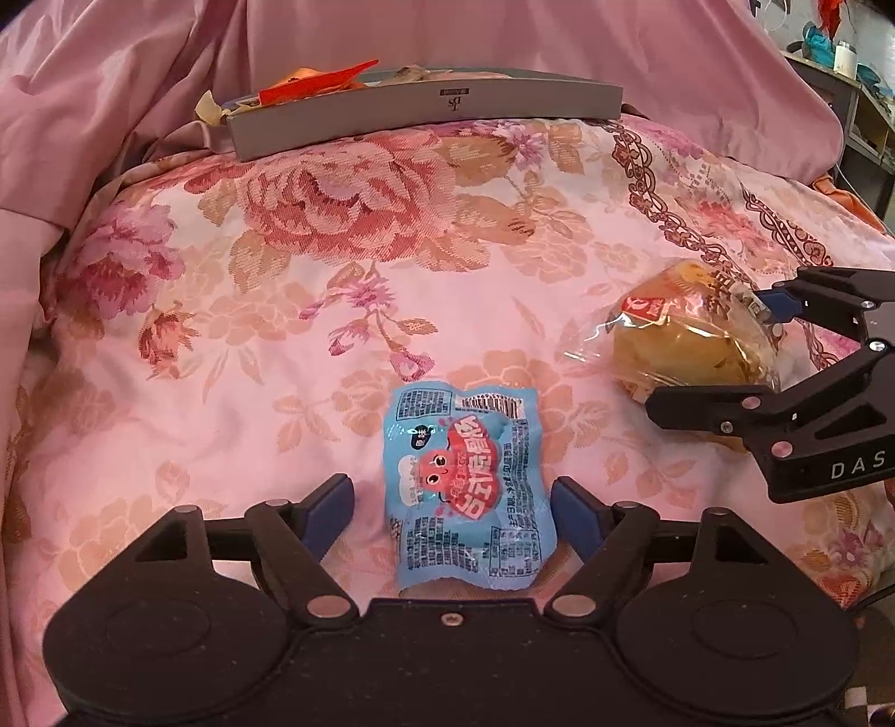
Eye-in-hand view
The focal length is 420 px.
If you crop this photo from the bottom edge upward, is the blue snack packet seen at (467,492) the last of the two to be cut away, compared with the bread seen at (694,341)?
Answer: No
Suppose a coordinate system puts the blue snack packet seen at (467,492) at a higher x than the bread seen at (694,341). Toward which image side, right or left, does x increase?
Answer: Left
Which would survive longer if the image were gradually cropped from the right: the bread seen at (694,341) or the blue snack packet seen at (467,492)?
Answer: The blue snack packet
